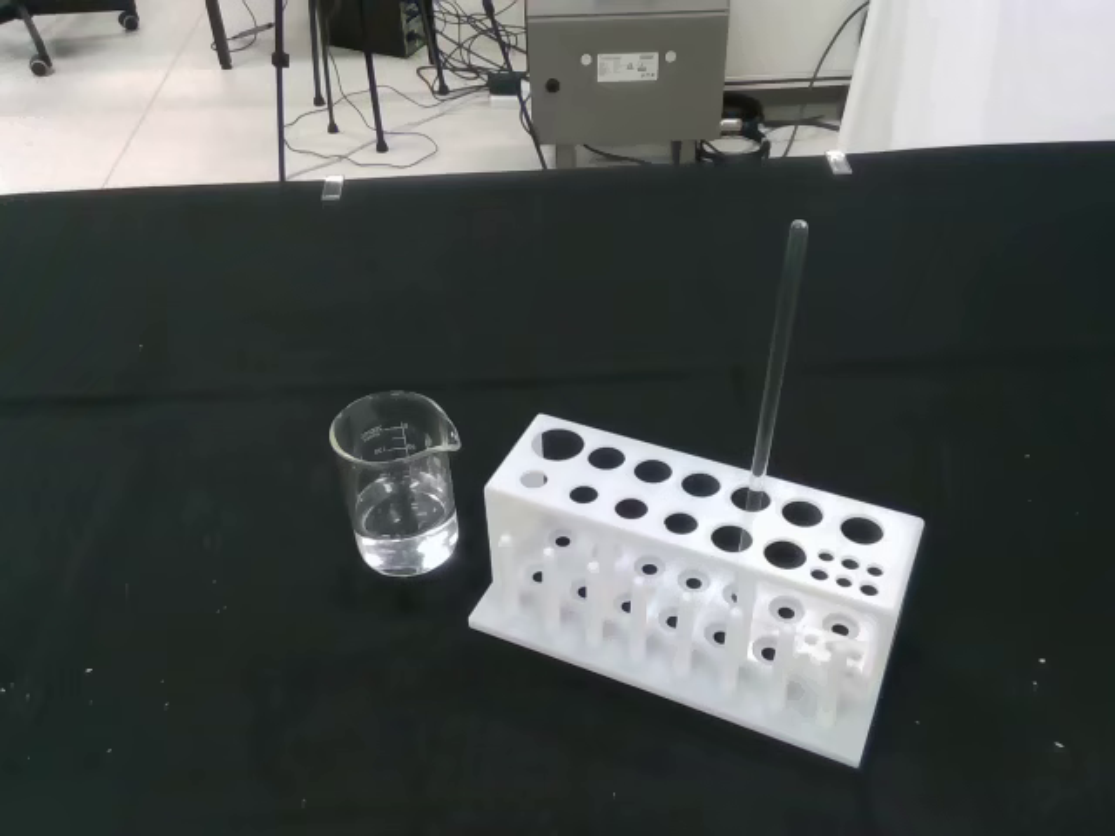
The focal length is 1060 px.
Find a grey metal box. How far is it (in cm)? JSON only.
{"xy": [582, 100], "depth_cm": 245.7}
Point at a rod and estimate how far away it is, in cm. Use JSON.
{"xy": [798, 230], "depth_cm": 49.1}
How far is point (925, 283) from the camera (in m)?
0.896
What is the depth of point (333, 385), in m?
0.813
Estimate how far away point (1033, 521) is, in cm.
68.4
